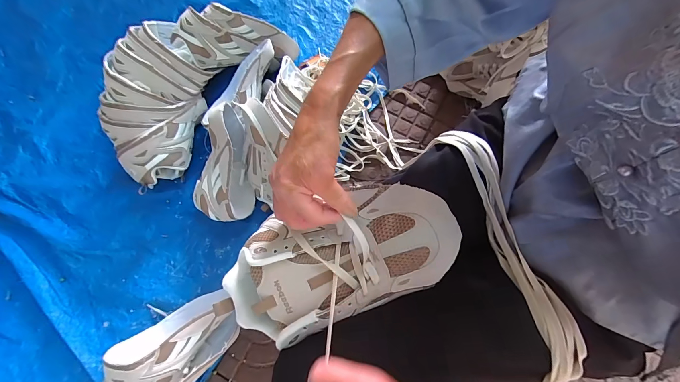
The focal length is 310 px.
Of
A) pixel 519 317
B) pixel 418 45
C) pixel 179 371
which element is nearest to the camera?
pixel 519 317

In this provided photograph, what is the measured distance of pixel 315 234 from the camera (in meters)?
0.30

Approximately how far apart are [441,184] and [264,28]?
56.9cm

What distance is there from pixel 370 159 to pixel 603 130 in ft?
1.75

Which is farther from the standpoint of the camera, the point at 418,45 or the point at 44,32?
the point at 44,32

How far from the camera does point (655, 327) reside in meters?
0.29

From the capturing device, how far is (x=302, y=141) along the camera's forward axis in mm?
255

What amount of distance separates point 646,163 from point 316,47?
2.563ft

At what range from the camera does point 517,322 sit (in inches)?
11.09

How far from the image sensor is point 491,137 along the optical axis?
0.37 metres

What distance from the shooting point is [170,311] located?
644 millimetres

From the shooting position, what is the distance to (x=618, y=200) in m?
0.24

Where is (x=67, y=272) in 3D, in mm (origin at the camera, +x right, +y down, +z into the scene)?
(-592, 177, 662)

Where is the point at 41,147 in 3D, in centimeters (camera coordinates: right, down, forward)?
(-73.3, -10.7, 74.8)

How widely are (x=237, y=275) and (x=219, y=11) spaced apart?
1.865 ft

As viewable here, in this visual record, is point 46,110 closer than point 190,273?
No

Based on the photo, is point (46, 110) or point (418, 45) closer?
point (418, 45)

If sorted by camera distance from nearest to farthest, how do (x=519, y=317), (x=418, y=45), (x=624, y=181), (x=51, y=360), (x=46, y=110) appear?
(x=624, y=181)
(x=519, y=317)
(x=418, y=45)
(x=51, y=360)
(x=46, y=110)

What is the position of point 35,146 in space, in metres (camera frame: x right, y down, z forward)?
(-0.746, -0.110, 0.747)

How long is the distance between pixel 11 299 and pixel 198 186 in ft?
1.61

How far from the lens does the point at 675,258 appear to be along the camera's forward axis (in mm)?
211

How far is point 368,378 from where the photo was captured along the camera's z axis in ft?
0.70

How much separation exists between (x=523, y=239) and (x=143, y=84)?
701 millimetres
